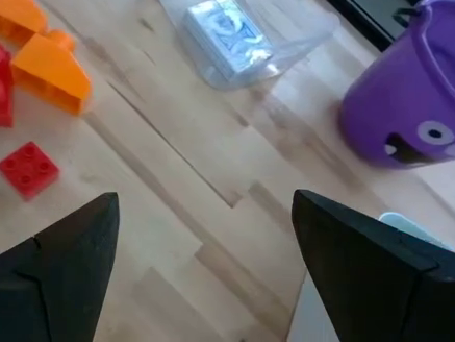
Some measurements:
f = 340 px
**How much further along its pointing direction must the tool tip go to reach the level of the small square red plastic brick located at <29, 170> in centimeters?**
Estimated 13.3 centimeters.

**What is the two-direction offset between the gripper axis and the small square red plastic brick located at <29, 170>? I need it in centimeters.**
Go 12.3 centimeters left and 4.5 centimeters down.

